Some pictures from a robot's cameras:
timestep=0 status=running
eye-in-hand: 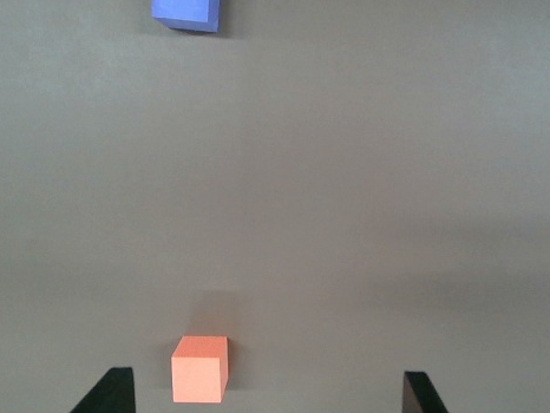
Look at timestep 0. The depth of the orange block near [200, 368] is 0.567 m.
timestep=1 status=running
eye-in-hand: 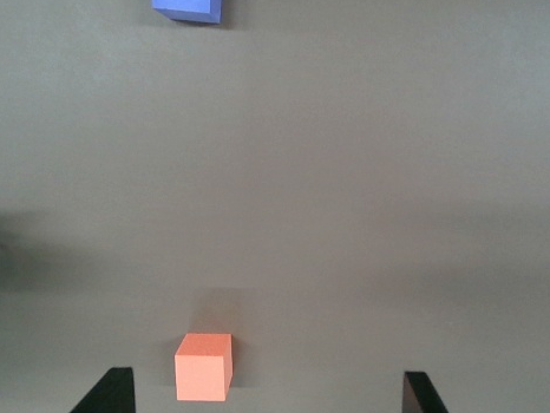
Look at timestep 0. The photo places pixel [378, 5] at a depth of 0.529 m.
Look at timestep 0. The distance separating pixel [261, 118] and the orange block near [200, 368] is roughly 0.317 m.
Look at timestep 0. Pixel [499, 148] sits 0.552 m from the camera.
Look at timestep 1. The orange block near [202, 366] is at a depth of 0.560 m.
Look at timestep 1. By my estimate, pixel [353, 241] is 0.572 m from the camera.
